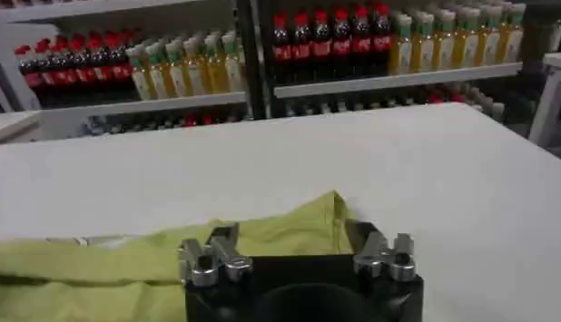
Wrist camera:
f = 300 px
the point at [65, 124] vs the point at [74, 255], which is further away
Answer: point at [65, 124]
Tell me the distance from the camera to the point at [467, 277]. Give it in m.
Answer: 0.264
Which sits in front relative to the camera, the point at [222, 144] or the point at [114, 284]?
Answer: point at [114, 284]
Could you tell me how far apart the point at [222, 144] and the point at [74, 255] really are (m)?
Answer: 0.301
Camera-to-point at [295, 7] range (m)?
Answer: 1.257
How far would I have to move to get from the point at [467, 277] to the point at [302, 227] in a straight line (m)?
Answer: 0.165
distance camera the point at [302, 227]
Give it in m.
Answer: 0.339
